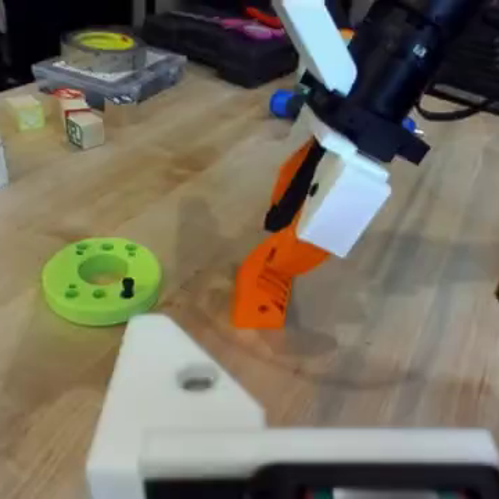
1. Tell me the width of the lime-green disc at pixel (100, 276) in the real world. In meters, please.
~0.086 meters
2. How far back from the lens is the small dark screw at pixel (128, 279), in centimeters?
~37.4 centimeters
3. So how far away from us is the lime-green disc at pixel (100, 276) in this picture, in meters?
~0.408 meters
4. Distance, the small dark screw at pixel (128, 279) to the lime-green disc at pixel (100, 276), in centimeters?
~4.7 centimeters
